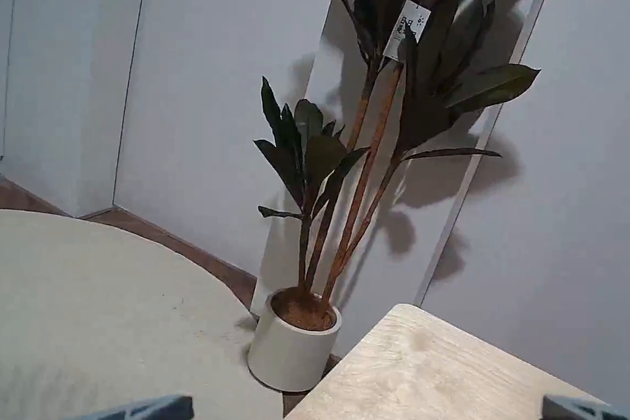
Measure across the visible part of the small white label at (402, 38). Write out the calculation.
Physical span ≈ 12.1 cm
Edge pixels: (393, 59), (419, 5)
Apparent span = √((419 - 393)² + (59 - 5)²) = 60 px
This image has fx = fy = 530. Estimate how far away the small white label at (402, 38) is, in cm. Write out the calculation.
Distance from the camera = focal length × physical span / apparent span = 530 × 12.1 / 60 = 106.9 cm
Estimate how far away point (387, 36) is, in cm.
110.0
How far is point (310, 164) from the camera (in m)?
1.109
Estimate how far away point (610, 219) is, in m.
1.439
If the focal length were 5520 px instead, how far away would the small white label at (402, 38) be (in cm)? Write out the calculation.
Distance from the camera = focal length × physical span / apparent span = 5520 × 12.1 / 60 = 1113.2 cm
